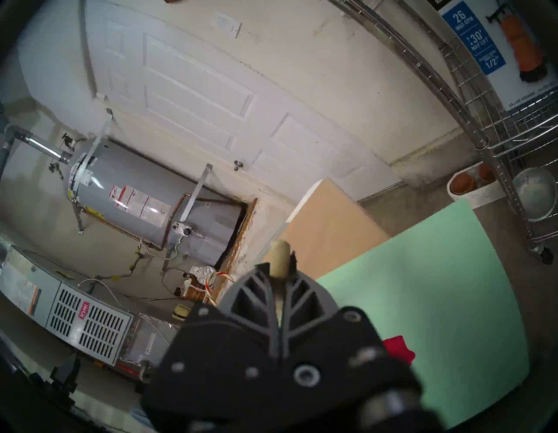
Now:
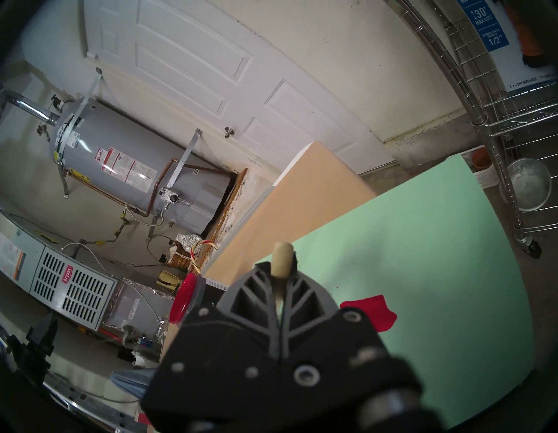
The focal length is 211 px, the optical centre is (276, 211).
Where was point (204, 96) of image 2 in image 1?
[213, 133]
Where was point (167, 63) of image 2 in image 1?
[176, 104]
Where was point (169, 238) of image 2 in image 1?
[183, 270]
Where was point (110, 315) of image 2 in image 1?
[127, 351]
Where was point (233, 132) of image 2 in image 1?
[242, 165]
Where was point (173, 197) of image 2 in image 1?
[186, 231]
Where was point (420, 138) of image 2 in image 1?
[426, 157]
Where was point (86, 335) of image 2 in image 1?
[103, 370]
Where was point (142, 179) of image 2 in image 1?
[156, 214]
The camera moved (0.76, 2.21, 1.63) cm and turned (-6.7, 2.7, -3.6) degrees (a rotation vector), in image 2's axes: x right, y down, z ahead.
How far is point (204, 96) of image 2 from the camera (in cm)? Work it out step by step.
In image 1: (213, 133)
Lens distortion: too large to triangulate
Depth by eye ~ 124.0 cm
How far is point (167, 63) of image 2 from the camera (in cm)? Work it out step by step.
In image 1: (176, 104)
Lens distortion: too large to triangulate
Depth by eye ~ 107.5 cm
